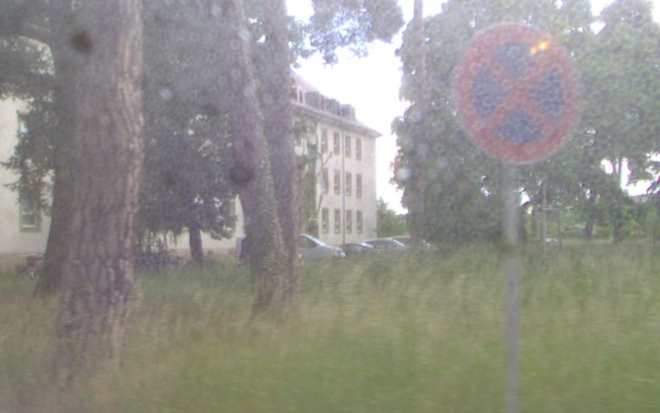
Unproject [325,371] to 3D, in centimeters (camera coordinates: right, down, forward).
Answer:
(-3, 85, 441)

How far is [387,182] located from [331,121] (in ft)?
81.1

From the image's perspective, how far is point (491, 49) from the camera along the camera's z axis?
3.74 meters

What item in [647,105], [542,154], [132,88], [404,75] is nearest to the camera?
[542,154]

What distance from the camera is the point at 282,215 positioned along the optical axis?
11.8m

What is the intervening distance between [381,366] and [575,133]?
1617mm

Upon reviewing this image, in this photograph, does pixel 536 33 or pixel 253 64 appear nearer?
pixel 536 33

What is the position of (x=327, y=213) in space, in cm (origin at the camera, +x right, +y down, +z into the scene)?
(-44, 67, 7474)

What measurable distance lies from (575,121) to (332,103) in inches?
2989

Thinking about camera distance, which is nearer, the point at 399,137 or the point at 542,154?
the point at 542,154

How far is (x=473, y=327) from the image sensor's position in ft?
18.2

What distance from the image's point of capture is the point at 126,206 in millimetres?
5960

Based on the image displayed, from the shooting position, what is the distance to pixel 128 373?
17.8 ft

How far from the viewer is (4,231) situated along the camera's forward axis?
36676mm

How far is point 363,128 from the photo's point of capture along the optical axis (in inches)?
3224

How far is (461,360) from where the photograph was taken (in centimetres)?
478

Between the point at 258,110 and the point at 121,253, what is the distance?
4.54 metres

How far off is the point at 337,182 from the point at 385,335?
73006mm

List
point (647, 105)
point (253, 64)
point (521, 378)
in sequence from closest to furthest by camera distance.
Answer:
point (521, 378)
point (253, 64)
point (647, 105)

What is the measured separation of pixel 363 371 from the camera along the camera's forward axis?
4569 millimetres

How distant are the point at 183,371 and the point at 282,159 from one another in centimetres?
723

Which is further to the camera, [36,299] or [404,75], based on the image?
[404,75]

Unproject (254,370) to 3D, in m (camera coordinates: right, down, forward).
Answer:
(-0.42, 0.89, 4.55)
